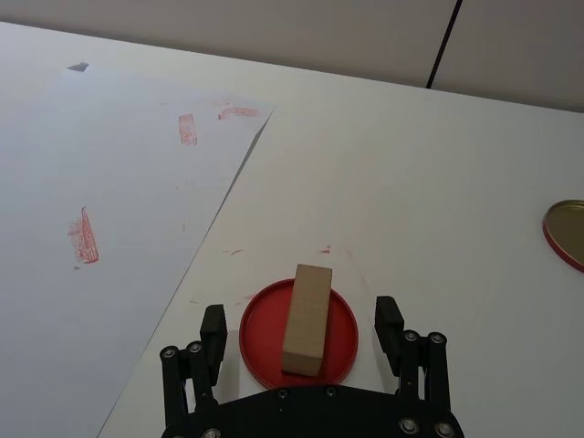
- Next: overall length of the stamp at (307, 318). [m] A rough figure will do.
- 0.05 m
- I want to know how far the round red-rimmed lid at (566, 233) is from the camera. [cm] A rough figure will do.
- 25 cm
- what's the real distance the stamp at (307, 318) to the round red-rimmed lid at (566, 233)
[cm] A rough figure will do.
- 20 cm
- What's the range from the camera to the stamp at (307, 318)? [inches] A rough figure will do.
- 6 in
